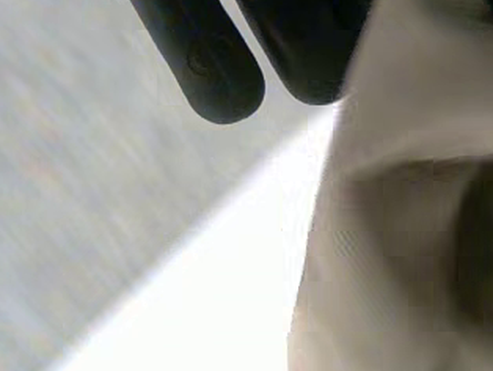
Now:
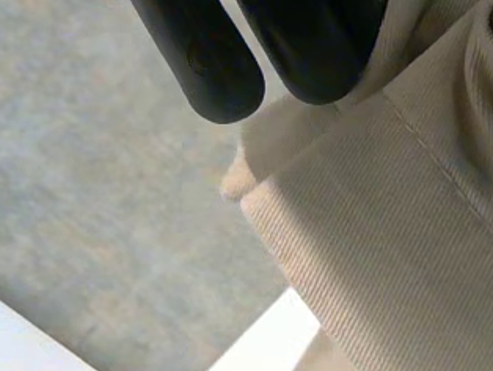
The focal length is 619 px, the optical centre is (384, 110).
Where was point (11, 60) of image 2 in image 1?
out of view
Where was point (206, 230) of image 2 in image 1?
[20, 235]
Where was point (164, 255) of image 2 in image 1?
out of view
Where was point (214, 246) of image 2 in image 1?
[30, 254]
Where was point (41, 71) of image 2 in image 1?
out of view
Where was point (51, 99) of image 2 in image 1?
out of view
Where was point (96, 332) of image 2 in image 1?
out of view
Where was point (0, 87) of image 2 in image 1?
out of view
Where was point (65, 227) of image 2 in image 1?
out of view
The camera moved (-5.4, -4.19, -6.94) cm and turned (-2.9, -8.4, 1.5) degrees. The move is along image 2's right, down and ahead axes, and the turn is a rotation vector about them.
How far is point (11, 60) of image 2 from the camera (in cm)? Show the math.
Same point in image 1: out of view, so can't triangulate
Depth: about 64.3 cm
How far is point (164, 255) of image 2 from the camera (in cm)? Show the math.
Same point in image 1: out of view, so can't triangulate
Depth: about 71.2 cm
